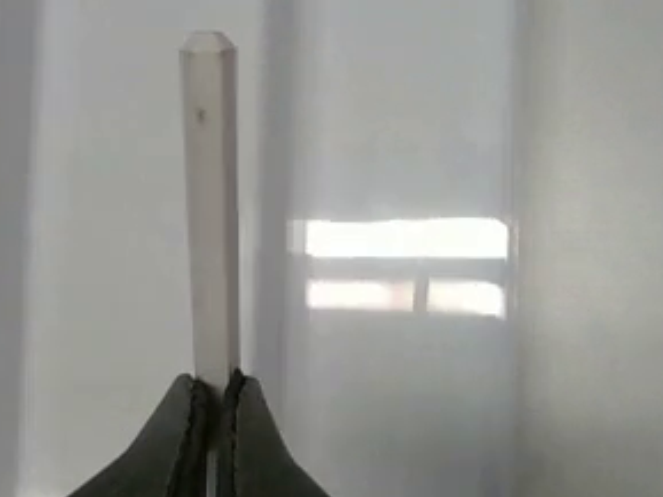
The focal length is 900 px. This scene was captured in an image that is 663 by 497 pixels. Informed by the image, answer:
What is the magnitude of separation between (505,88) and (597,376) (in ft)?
0.326

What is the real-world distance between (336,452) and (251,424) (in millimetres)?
195

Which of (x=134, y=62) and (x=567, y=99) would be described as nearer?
(x=567, y=99)

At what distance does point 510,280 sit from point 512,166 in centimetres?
3.8

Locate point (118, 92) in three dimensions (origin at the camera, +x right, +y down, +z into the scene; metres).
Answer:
(-0.079, -0.058, 0.331)

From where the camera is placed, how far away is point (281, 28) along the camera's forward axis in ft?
1.050

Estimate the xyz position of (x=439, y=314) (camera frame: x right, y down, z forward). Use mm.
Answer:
(36, 22, 304)

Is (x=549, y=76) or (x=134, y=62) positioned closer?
(x=549, y=76)

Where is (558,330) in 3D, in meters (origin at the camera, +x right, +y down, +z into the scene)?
(0.074, 0.027, 0.300)

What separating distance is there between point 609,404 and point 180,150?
0.170 meters

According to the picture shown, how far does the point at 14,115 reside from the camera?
1.107ft

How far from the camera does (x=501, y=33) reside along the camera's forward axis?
0.310 metres

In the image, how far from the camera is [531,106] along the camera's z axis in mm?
308

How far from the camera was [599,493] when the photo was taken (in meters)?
0.292

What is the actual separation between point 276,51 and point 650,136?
0.128 metres

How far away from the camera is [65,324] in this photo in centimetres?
32.3

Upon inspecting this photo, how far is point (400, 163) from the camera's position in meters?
0.311

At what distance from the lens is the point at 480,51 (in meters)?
0.310

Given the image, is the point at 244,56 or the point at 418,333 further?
the point at 244,56

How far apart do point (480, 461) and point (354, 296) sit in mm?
69

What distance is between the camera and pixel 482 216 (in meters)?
0.304
